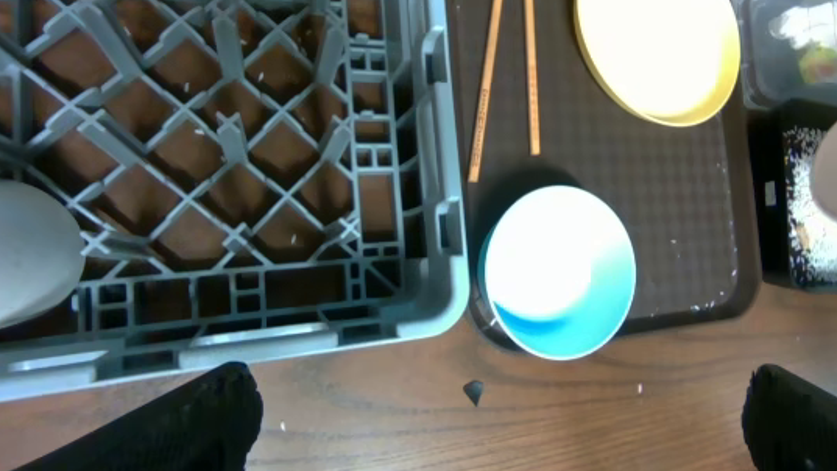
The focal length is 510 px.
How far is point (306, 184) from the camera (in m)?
0.329
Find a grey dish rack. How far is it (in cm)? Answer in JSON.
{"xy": [326, 270], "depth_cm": 32.7}
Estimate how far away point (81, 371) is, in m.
0.201
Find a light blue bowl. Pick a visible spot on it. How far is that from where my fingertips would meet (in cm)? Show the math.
Where the fingertips would meet: pixel (489, 393), depth ≈ 9.5 cm
Light blue bowl: pixel (558, 262), depth ≈ 39.8 cm
Forward = object depth - fingertip depth = 39.8 - 9.5 = 30.3 cm
Right of the fingertips ≈ 5.1 cm
Down from the fingertips ≈ 0.4 cm
Total distance = sqrt(forward^2 + right^2 + down^2) = sqrt(30.3^2 + 5.1^2 + 0.4^2) = 30.7 cm
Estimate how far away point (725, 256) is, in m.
0.476
